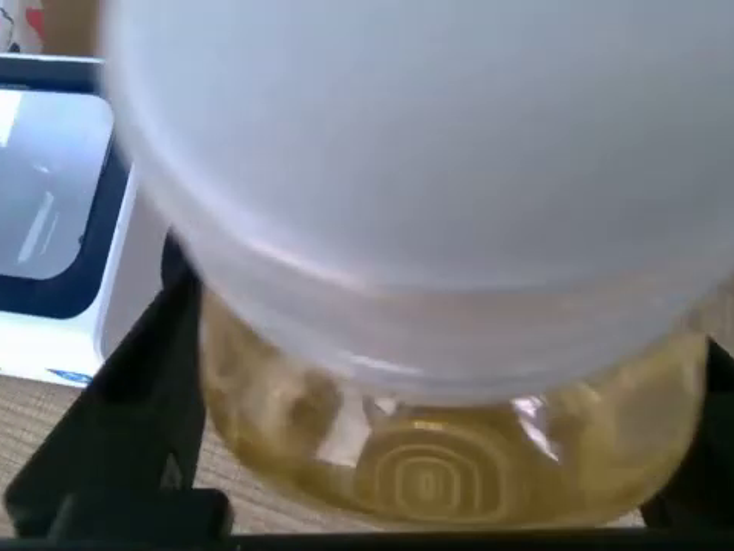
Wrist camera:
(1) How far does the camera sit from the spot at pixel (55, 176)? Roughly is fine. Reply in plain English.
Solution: Roughly 183 mm from the viewpoint.
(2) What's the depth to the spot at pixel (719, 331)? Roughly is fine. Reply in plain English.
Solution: I'd estimate 203 mm.
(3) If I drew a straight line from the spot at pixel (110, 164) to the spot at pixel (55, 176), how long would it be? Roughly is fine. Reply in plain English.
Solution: Roughly 25 mm.
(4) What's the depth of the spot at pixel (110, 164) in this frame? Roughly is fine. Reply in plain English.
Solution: Roughly 177 mm.
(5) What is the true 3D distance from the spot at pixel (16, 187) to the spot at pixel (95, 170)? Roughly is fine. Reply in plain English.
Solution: It comes to 32 mm.
